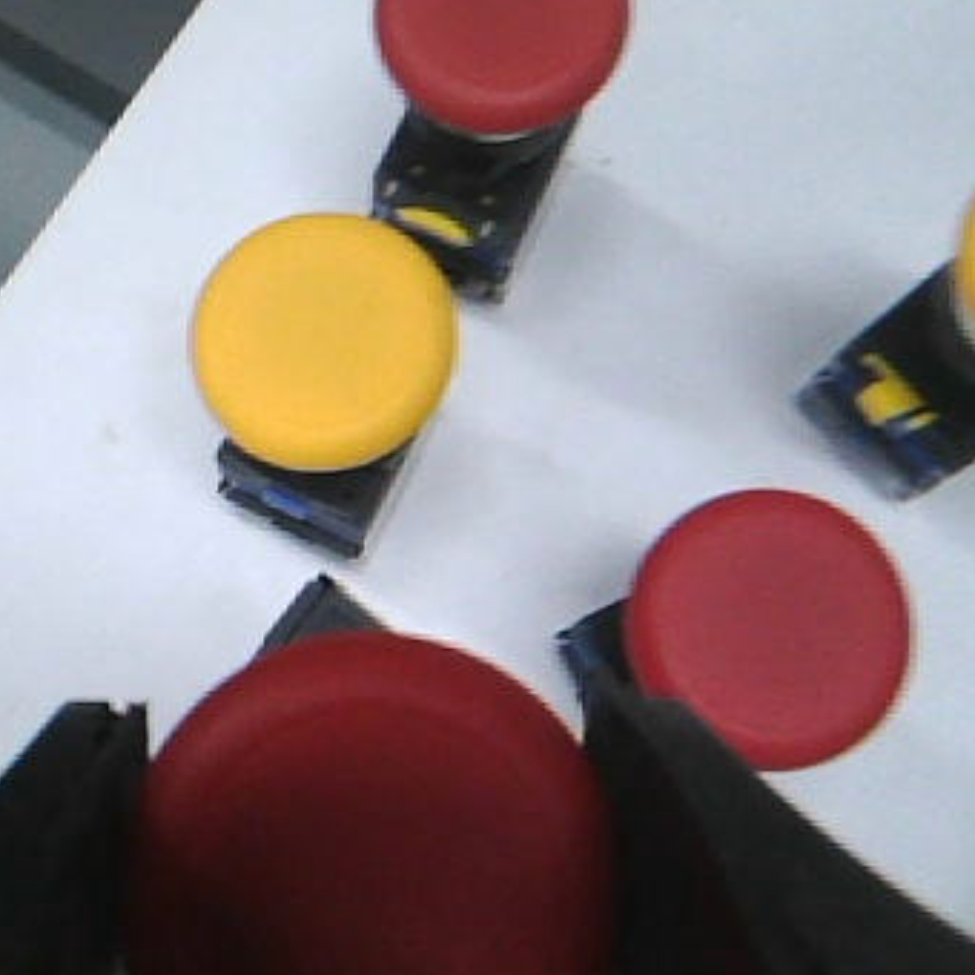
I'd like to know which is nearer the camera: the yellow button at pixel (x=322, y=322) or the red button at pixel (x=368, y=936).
The red button.
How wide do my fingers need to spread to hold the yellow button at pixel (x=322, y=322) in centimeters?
Around 4 centimeters.
